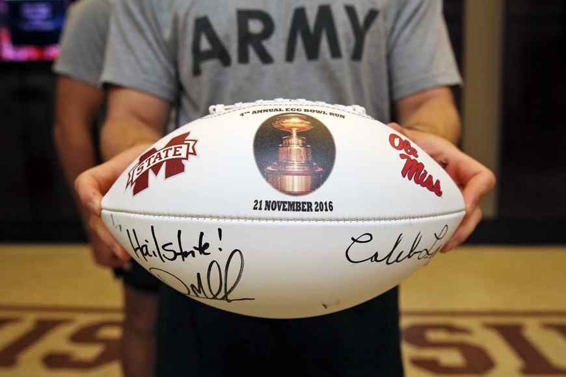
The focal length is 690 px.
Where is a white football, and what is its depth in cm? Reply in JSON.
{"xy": [284, 208], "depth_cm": 50.2}
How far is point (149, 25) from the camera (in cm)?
68.5
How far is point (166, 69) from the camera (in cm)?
70.0
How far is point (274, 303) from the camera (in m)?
0.540
